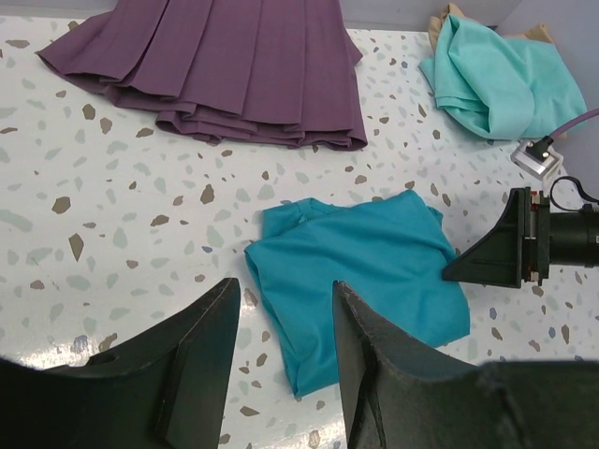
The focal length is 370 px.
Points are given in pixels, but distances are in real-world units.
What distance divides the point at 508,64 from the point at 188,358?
28.03 inches

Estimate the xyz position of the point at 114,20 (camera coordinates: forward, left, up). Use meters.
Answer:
(0.421, 0.223, 0.242)

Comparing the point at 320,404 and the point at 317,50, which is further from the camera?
the point at 317,50

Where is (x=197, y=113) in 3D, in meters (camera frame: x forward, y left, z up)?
(0.408, 0.122, 0.128)

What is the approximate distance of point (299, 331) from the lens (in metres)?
0.350

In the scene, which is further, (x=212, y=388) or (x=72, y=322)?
(x=72, y=322)

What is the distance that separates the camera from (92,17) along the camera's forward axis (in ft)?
1.414

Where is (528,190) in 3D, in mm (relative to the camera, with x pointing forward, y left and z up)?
(354, -218, 36)

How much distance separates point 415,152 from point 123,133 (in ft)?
1.261

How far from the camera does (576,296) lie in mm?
535

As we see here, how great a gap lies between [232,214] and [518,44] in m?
0.582

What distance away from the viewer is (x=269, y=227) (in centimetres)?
39.7

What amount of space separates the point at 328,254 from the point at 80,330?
0.241 m

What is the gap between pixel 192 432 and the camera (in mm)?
83

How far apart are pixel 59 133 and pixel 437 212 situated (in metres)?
0.445

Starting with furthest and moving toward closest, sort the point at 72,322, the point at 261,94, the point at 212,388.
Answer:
1. the point at 261,94
2. the point at 72,322
3. the point at 212,388

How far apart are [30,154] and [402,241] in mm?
400

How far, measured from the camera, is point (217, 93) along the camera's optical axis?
41.1 centimetres

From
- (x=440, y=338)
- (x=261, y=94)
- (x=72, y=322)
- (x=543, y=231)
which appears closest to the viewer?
(x=72, y=322)

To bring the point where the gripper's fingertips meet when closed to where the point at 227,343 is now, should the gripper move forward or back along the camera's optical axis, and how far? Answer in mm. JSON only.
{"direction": "back", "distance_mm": 27}

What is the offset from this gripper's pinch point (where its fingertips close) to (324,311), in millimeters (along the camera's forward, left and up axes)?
(218, -27, -59)

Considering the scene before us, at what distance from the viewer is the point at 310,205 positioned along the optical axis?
0.427m

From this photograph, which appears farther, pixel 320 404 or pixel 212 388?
pixel 320 404

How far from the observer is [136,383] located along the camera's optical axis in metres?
0.054

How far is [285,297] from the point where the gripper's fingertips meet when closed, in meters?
0.218

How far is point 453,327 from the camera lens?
408 millimetres

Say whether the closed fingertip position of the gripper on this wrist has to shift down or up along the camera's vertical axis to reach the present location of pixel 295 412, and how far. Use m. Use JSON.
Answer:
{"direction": "down", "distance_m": 0.156}
